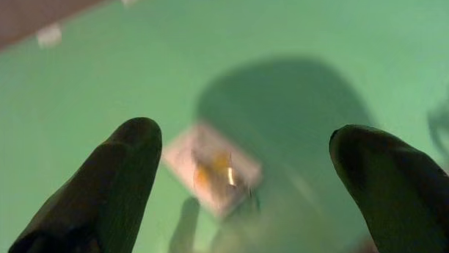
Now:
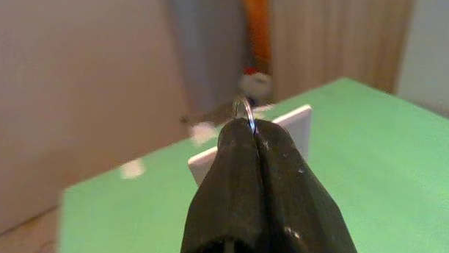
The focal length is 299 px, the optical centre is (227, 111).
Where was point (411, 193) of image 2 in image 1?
[359, 14]
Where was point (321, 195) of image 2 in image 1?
on the gripper
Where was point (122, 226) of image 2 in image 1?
[27, 81]
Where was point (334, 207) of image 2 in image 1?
on the gripper
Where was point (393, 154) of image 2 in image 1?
out of view
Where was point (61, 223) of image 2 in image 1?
out of view
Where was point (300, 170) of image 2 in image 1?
on the gripper
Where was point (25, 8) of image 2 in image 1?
out of view
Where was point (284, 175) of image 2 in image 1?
on the gripper
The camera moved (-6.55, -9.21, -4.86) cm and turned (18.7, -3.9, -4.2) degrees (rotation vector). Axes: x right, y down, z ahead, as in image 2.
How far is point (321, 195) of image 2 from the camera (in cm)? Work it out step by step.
Match in image 1: it moves with the camera, so can't triangulate
Estimated depth ≈ 6.6 cm
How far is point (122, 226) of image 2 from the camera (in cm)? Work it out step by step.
Match in image 1: (27, 81)
Lens distortion: small
With the camera's turn undone = (27, 81) rotated by (-18.7, 3.9, 4.2) degrees = (52, 165)
Disparity in x = 52 - 122 = -70 px
Pixels from centre = 52 - 227 = -175 px
Depth = (focal length · move right - pixels from centre · move ahead) / disparity = (299 · (-6.55) - (-175) · (-4.86)) / (-70) = (-1958.45 - 850.5) / (-70) = -2808.95 / (-70) = 40.1 cm
